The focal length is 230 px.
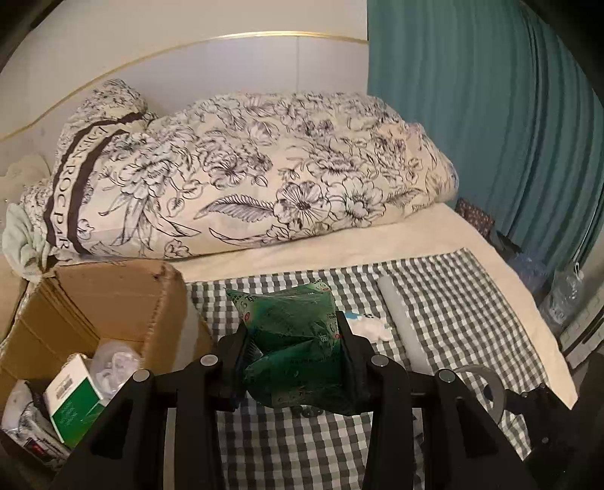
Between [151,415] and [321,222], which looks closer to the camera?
[151,415]

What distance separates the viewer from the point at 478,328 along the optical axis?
0.876 ft

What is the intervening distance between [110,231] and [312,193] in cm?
38.3

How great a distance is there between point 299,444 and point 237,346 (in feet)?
0.62

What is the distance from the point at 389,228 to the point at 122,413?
0.52 metres

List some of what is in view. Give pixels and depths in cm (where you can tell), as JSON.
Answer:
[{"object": "crumpled green packet", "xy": [294, 339], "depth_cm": 9.0}, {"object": "teal curtain", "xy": [490, 132]}, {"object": "green-and-white carton", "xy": [73, 400]}, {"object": "open cardboard box", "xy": [113, 302], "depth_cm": 21.2}, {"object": "floral duvet", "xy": [245, 181], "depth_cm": 38.4}]

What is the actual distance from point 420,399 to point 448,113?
1.55 metres

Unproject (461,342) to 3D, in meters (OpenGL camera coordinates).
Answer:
(0.247, -0.123, -0.259)

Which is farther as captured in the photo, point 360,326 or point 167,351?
point 360,326

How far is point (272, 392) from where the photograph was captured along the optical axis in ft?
0.27

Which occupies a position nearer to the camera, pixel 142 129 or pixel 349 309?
pixel 349 309

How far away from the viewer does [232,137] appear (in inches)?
16.84

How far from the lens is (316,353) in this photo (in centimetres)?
8.7

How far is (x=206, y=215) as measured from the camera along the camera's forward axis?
36.8cm

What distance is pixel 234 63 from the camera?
0.73 meters

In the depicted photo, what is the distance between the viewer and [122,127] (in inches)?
16.62

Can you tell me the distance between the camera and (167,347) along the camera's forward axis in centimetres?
14.4

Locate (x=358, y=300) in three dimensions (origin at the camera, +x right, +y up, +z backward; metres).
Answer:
(0.098, -0.062, -0.334)
